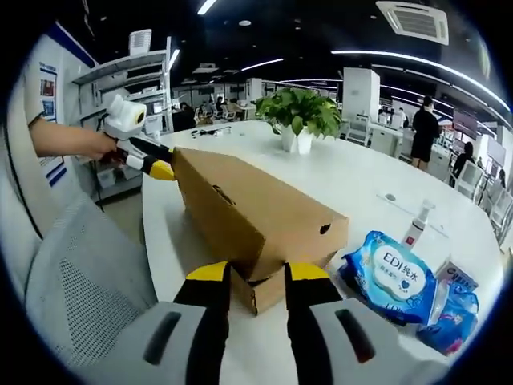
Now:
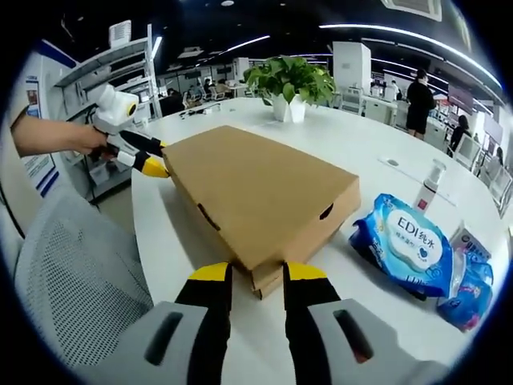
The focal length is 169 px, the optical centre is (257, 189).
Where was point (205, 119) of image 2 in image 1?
[216, 140]
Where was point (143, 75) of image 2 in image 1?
[158, 86]
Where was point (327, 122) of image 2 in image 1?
[332, 153]
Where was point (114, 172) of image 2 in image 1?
[120, 179]
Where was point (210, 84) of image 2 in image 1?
[222, 102]
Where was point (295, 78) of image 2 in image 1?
[304, 110]
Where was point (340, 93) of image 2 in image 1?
[348, 120]
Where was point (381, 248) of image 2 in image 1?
[365, 279]
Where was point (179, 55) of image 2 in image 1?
[194, 70]
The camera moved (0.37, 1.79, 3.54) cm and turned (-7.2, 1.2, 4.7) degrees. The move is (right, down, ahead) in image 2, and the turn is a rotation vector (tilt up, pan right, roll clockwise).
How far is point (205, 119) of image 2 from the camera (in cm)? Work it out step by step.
Match in image 1: (216, 140)
Lens distortion: too large to triangulate
Depth ≈ 87.9 cm
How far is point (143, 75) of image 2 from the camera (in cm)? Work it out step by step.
Match in image 1: (158, 86)
Lens distortion: too large to triangulate
Depth ≈ 217.7 cm
